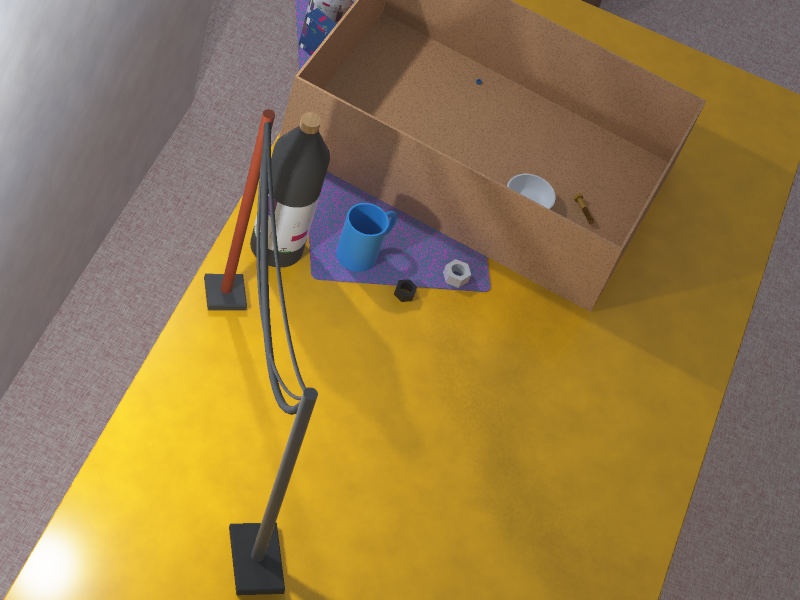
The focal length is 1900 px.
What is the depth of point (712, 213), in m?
3.343
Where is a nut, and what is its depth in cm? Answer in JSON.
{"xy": [456, 278], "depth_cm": 309.8}
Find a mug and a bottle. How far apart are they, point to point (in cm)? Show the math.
Mug: pixel (363, 236), depth ≈ 301.5 cm
Bottle: pixel (295, 189), depth ≈ 290.5 cm
Difference across the image ≈ 12.3 cm
Depth difference = 301.5 - 290.5 = 11.0 cm
Total distance = √(difference across the image² + depth difference²) = √(12.3² + 11.0²) = 16.5 cm
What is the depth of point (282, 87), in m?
4.299
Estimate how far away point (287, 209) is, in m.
2.943
